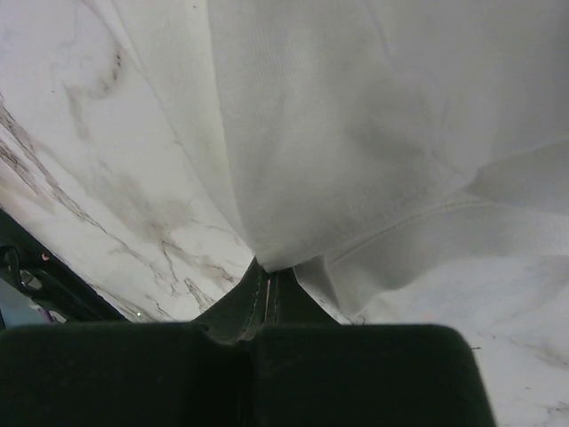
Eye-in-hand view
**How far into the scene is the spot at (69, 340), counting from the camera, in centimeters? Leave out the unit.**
3.3

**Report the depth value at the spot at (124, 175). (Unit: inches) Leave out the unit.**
5.9

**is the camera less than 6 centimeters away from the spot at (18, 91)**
no

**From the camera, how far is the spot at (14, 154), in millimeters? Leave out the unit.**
167

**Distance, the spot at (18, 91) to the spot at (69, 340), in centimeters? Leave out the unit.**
14.3

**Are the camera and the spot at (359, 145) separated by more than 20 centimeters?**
no

